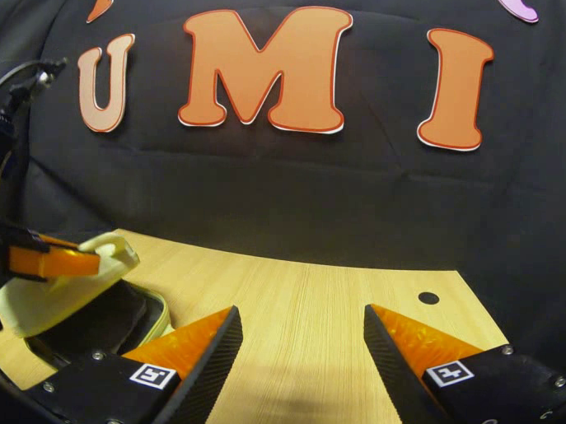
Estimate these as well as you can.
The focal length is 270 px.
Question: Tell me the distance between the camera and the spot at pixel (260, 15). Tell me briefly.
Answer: Roughly 38.0 cm from the viewpoint.

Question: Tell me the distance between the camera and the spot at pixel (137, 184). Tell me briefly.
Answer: Roughly 63.4 cm from the viewpoint.

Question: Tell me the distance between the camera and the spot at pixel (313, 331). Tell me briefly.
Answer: Roughly 43.4 cm from the viewpoint.

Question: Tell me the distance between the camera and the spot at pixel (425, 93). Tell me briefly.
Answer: Roughly 39.8 cm from the viewpoint.

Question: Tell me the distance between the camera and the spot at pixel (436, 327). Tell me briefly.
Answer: Roughly 40.6 cm from the viewpoint.

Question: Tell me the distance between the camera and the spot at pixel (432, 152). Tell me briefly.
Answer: Roughly 45.4 cm from the viewpoint.

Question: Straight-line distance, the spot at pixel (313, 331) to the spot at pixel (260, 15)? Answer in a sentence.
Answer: It comes to 69.8 cm.

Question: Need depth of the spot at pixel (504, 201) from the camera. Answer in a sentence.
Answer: Its depth is about 46.2 cm.

